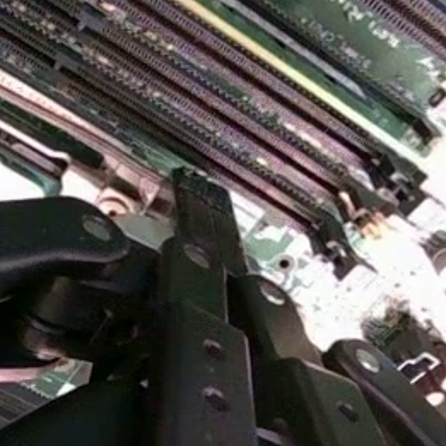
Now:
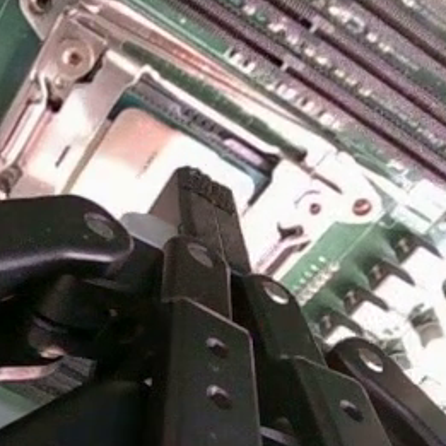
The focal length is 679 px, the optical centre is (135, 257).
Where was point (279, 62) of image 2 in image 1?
[52, 62]
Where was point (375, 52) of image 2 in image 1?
[156, 51]
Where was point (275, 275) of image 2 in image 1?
hidden
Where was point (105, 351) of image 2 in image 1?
on the gripper
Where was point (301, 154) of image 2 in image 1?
[97, 160]
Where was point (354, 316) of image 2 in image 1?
hidden
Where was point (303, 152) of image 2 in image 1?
[99, 158]
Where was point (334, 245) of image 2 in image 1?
hidden
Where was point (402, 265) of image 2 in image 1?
hidden
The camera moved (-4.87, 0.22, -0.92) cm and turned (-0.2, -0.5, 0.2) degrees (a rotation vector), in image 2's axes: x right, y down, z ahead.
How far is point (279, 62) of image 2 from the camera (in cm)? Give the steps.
In image 1: (52, 62)
Lens distortion: small
Without the rotation = (52, 62) rotated by (0.2, 0.5, -0.2) degrees = (57, 60)
Parallax in x = 57 - 279 = -222 px
Pixels from centre = 57 - 135 = -78 px
Depth = (focal length * move right - pixels from centre * move ahead) / parallax = (679 * (-4.87) - (-78) * (-0.92)) / (-222) = (-3306.73 - 71.76) / (-222) = -3378.49 / (-222) = 15.2 cm
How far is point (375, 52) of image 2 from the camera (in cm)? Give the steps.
In image 1: (156, 51)
Lens distortion: small
Without the rotation = (156, 51) rotated by (0.2, 0.5, -0.2) degrees = (161, 48)
Parallax in x = 161 - 375 = -214 px
Pixels from centre = 161 - 135 = 26 px
Depth = (focal length * move right - pixels from centre * move ahead) / parallax = (679 * (-4.87) - 26 * (-0.92)) / (-214) = (-3306.73 - (-23.92)) / (-214) = -3282.81 / (-214) = 15.3 cm
